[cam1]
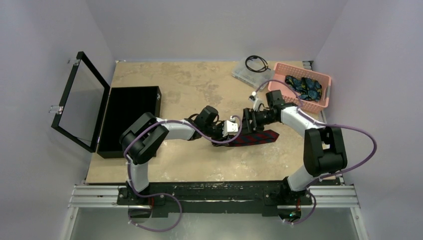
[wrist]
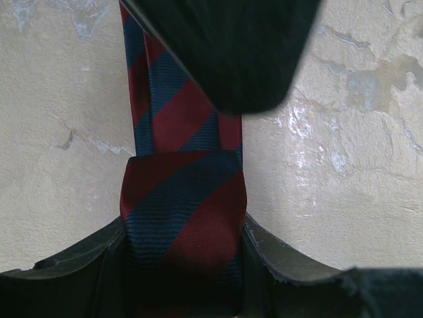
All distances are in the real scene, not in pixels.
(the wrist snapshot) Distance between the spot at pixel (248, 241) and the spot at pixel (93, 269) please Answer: 0.047 m.
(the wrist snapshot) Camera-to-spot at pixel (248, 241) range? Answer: 0.092 m.
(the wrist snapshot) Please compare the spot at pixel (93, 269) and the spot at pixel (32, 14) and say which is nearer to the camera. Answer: The spot at pixel (93, 269).
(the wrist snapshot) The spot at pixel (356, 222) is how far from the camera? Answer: 0.156 m.
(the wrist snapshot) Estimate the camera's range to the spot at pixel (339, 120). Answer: 0.162 m.
